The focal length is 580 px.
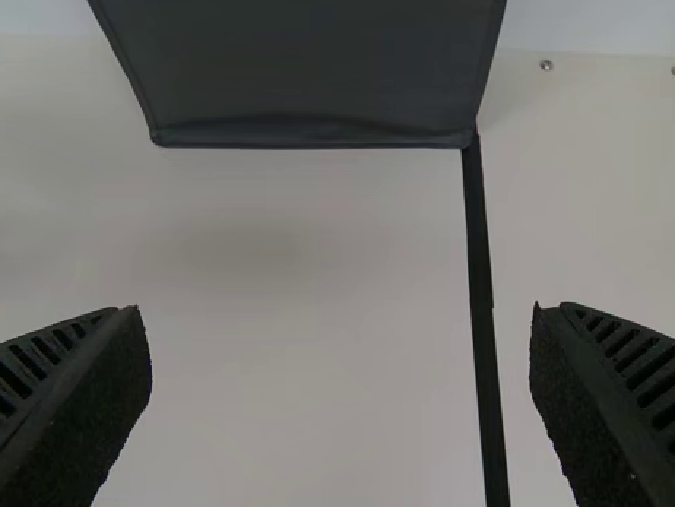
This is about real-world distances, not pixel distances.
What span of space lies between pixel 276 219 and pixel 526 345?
234 millimetres

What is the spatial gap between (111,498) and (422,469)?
218mm

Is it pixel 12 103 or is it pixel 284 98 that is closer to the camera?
pixel 284 98

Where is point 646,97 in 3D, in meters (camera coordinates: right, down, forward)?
(0.314, -0.159, 0.566)

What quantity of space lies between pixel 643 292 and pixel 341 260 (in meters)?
0.256

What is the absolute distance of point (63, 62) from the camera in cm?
59.9

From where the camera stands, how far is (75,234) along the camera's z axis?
0.503 meters

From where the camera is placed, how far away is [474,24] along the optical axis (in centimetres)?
41.7

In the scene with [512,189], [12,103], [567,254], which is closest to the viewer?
[567,254]

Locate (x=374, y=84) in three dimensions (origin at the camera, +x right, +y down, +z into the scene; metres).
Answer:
(0.031, -0.136, 0.470)

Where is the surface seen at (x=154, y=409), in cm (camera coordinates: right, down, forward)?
(-13.5, 11.6, 42.8)

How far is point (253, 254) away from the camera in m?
0.489

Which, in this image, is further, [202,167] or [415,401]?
[202,167]

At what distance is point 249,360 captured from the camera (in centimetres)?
44.5

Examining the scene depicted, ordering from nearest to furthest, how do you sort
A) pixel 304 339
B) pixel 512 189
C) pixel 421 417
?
pixel 421 417
pixel 304 339
pixel 512 189

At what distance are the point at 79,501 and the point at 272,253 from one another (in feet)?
1.321

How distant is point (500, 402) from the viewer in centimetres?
42.4

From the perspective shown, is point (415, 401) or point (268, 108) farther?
point (268, 108)

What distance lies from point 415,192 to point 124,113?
28.6 cm

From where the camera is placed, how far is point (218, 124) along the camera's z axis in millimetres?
525

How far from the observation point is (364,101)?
488 millimetres

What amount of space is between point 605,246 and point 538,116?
15.1 centimetres

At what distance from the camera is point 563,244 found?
48.7 cm
